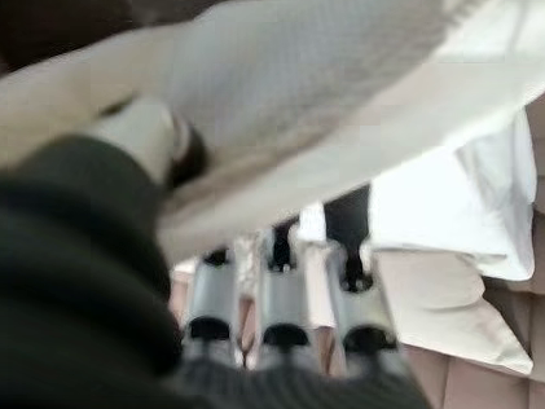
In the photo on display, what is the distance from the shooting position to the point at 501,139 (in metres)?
0.636

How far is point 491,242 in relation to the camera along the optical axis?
0.816 m

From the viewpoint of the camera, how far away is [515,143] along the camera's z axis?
2.265 ft

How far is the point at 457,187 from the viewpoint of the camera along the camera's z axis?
2.064ft

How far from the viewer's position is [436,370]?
115.7 centimetres

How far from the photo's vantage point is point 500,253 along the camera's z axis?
0.855 m

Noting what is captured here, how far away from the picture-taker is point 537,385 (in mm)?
1027

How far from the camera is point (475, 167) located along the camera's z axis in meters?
0.612

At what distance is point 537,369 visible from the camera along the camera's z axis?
1.029 m
